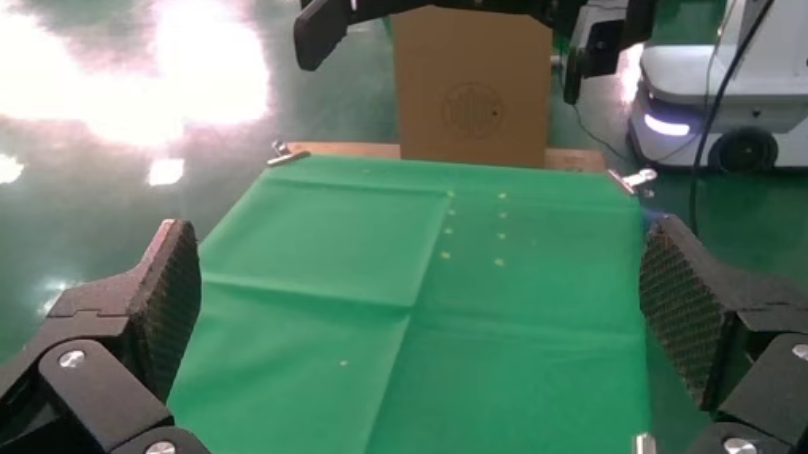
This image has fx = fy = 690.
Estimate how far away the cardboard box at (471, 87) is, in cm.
188.2
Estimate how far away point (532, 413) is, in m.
0.705
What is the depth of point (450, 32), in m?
1.815
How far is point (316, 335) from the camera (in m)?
0.810
